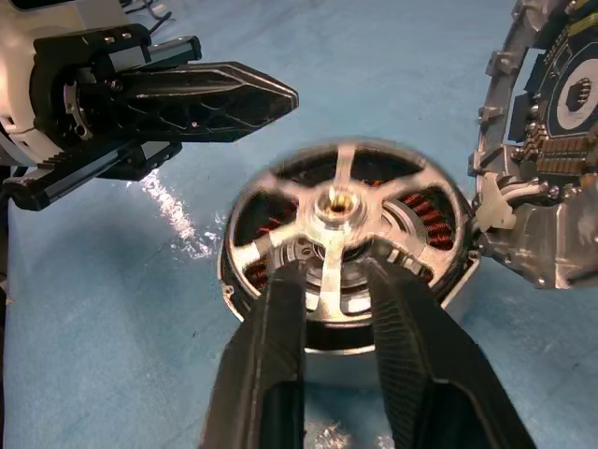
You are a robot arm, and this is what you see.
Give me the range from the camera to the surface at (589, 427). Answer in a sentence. The surface at (589, 427) is at a depth of 4.2 inches.
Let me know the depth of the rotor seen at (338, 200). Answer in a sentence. In this image, the depth of the rotor seen at (338, 200) is roughly 4.5 inches.
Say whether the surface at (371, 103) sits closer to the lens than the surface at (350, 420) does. nope
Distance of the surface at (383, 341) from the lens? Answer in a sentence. Along the camera's viewing axis, the surface at (383, 341) is 3.1 inches out.
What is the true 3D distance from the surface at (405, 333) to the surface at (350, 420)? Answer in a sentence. The distance from the surface at (405, 333) to the surface at (350, 420) is 2.8 inches.
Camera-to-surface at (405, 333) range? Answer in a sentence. Seen from the camera, the surface at (405, 333) lies at a depth of 2.7 inches.
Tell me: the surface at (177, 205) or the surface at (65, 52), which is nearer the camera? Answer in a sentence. Of the surface at (65, 52) and the surface at (177, 205), the one nearer the lens is the surface at (65, 52).
